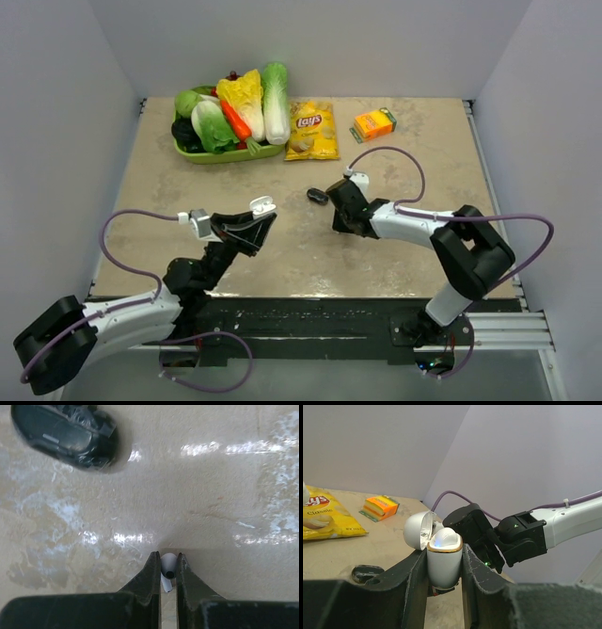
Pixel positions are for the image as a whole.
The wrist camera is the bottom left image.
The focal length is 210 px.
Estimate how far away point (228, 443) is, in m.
0.128
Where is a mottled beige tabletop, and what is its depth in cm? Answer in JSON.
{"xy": [248, 498], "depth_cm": 13.5}
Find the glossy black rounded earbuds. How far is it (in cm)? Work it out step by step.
Position in the image: (63, 435)
Edge pixels: (21, 435), (116, 435)
Size in the image = 116 - 21 = 95 px
Physical size ≈ 5.7 cm
Distance from the camera = focal length * physical size / size in the image = 210 * 5.7 / 95 = 12.6 cm
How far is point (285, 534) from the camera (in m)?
0.137
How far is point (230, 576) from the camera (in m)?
0.151
